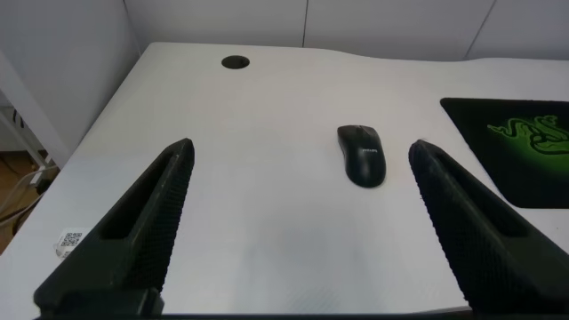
Q1. If a robot used the round black grommet's position as its estimate of where the mouse is, which way would that estimate be off in the image, left or right?
a: right
b: left
A1. b

Q2. Trimming the image from the bottom edge upward, which of the mouse or the round black grommet stays visible longer?
a: the round black grommet
b: the mouse
A2. a

Q3. Which of the round black grommet or the mouse would a ball rolled straight from the camera at constant speed hit first, if aimed at each in turn?
a: the mouse
b: the round black grommet
A3. a

Q4. Reading the scene left to right like a line of text, which comes first, the mouse or the round black grommet?
a: the round black grommet
b: the mouse
A4. a

